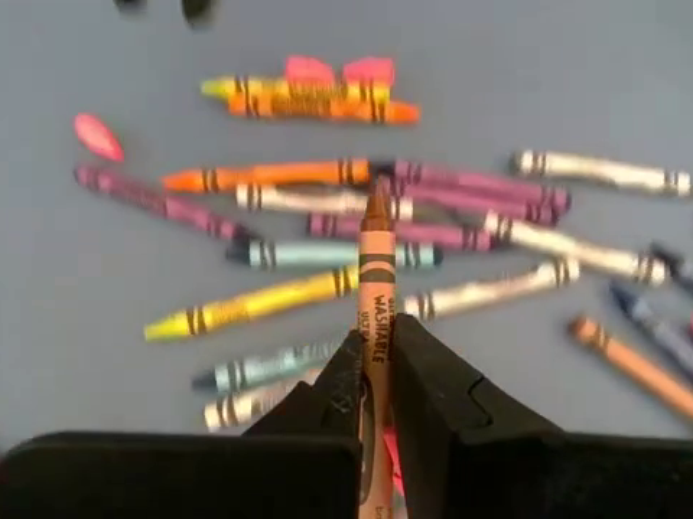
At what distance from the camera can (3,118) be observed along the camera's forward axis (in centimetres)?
21.4

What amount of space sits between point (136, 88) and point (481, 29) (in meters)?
0.18

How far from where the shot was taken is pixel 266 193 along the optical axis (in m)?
0.20

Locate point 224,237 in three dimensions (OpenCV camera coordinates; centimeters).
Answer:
(-5.3, -1.0, 19.8)

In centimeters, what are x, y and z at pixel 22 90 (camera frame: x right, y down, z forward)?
(-16.2, -8.5, 22.0)

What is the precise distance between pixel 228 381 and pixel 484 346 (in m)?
0.10

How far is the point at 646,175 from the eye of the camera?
0.22 meters

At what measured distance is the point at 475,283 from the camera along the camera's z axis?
203 millimetres

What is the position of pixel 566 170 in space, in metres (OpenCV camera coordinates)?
(0.100, -0.041, 0.221)

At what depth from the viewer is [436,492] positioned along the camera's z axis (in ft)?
0.21

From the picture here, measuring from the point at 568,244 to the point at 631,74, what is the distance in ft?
0.38

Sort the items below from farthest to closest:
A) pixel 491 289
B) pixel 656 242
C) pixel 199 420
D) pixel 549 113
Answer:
pixel 549 113, pixel 656 242, pixel 491 289, pixel 199 420

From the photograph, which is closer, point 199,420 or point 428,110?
point 199,420

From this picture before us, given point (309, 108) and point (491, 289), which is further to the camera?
point (309, 108)

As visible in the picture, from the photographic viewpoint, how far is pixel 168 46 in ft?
0.78

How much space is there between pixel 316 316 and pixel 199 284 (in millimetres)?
51

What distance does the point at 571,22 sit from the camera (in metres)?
0.26

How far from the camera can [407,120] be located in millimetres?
229

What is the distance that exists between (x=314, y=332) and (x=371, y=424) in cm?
10.1

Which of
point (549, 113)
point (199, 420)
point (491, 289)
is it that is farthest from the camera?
point (549, 113)

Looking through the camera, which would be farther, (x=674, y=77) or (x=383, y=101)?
(x=674, y=77)

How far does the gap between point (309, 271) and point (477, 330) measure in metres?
0.07

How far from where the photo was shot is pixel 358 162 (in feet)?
0.70
